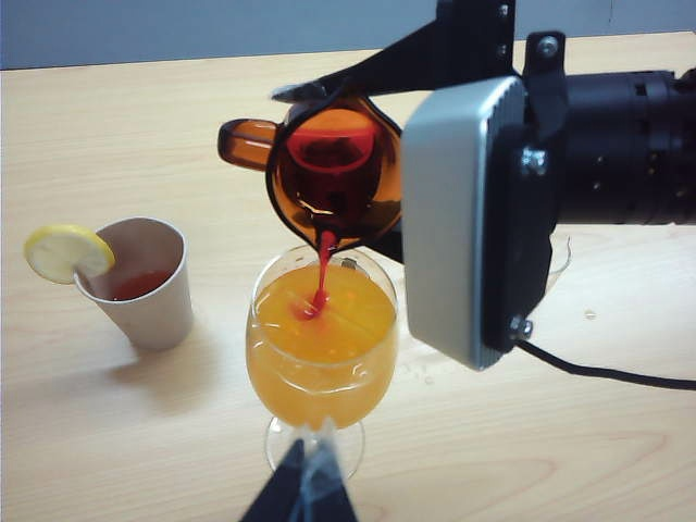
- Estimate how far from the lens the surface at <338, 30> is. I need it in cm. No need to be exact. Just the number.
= 185
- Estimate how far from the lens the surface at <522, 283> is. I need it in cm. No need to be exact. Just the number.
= 13
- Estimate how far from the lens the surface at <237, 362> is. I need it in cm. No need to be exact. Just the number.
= 41
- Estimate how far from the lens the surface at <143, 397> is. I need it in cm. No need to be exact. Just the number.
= 39
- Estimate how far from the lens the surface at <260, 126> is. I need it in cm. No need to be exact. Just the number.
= 20
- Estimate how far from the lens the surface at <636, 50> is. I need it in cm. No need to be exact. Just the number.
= 77
